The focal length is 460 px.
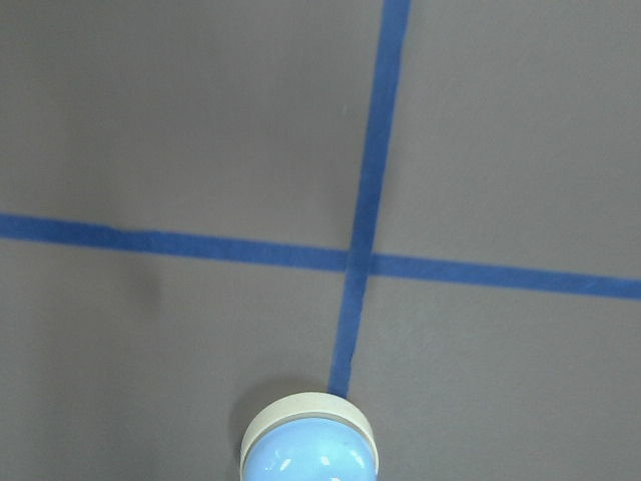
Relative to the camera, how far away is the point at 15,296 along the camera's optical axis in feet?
0.618

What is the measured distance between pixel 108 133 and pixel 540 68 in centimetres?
16.5

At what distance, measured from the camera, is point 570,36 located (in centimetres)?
17.5

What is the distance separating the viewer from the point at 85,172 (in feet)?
0.579

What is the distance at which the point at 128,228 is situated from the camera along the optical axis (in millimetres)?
184

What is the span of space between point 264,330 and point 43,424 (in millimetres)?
109

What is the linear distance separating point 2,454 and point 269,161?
0.594ft

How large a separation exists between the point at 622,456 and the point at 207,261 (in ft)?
0.773

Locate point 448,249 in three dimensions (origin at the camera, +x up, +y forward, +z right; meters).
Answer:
(-0.003, 0.197, 0.054)

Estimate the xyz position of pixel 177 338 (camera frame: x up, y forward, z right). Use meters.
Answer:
(-0.041, 0.200, -0.061)

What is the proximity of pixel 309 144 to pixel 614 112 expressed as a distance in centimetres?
12.3

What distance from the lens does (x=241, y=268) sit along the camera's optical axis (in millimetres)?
193

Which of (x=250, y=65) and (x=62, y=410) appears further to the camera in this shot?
(x=62, y=410)

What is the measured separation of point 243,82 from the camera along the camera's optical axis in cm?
17.1

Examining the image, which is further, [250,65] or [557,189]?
[557,189]

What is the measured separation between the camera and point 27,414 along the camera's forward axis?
0.672 feet

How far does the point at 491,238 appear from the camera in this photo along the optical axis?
19.8 cm

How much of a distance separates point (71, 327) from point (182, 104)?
4.10 inches

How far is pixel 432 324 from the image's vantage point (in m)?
0.208

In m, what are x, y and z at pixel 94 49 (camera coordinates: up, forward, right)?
(0.068, 0.164, -0.080)

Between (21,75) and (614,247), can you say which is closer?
(21,75)
